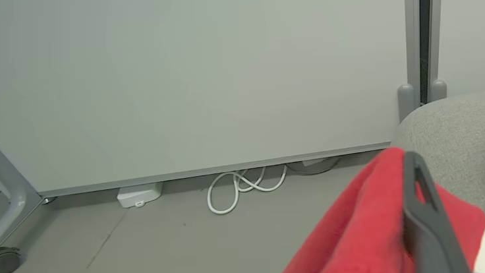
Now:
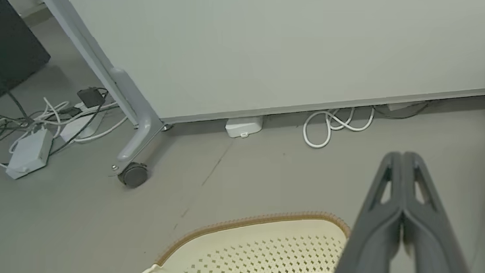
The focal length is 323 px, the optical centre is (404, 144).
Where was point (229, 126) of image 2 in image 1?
[121, 196]
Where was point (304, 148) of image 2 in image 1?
[207, 215]
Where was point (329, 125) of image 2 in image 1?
[237, 187]
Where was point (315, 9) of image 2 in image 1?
[211, 74]
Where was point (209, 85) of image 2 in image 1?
[94, 154]
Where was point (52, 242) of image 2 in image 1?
out of view
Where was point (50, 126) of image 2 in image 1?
out of view
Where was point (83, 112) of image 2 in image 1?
out of view
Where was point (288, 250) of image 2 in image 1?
out of view
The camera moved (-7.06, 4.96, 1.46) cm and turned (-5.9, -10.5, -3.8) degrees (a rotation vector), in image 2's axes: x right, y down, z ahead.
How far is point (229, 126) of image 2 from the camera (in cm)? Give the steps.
In image 1: (121, 196)
Lens distortion: too large to triangulate
Depth by eye ≈ 88.7 cm
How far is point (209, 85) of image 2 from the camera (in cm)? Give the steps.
In image 1: (94, 154)
Lens distortion: too large to triangulate
Depth by eye ≈ 80.4 cm
